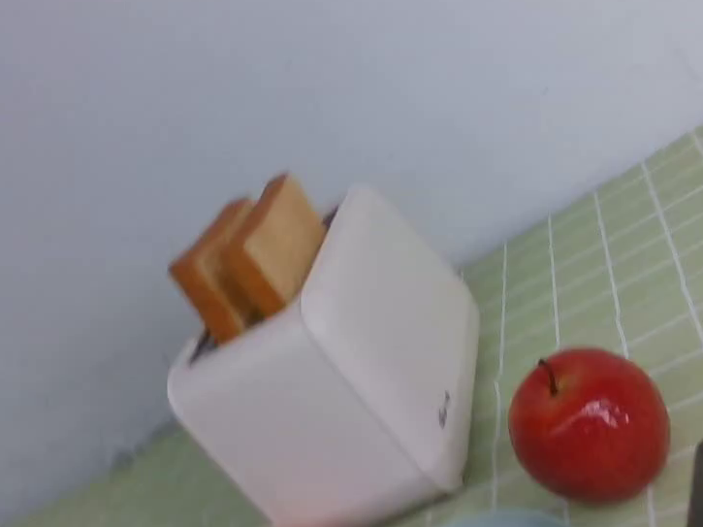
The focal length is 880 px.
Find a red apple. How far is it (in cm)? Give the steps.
Pixel: (590, 417)
Endpoints: (509, 425), (668, 425)
Apparent size = 668 - 509 = 159 px
Real size ≈ 7.8 cm
Depth = focal length × real size / apparent size = 880 × 7.8 / 159 = 43.2 cm
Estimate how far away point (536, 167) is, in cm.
80.7
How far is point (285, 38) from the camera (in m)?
0.768
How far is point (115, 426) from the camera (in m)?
1.015
